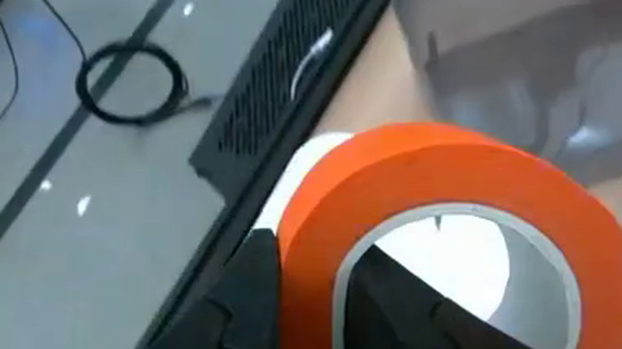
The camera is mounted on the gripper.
Of point column 170, row 56 and point column 199, row 206, the camera is closer to point column 199, row 206.
The z-distance from the camera to point column 167, row 43 is 1.7 m.
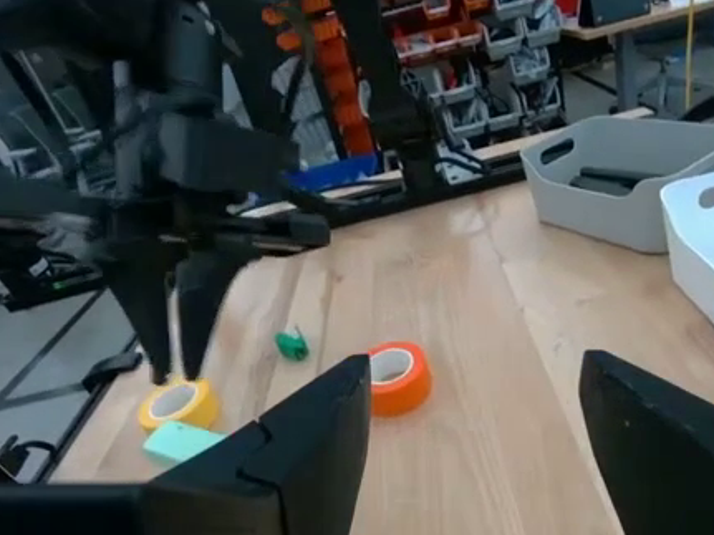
Of point column 706, row 33 and point column 135, row 298, the camera is closer to point column 135, row 298.
The z-distance from the camera to point column 388, row 461 is 0.4 m.
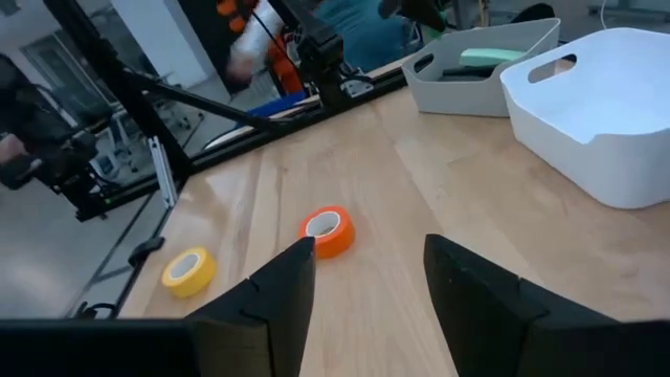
Of point column 553, row 205 and point column 465, row 152, the camera is closer to point column 553, row 205.
The z-distance from the camera to point column 596, row 214 is 0.3 m.
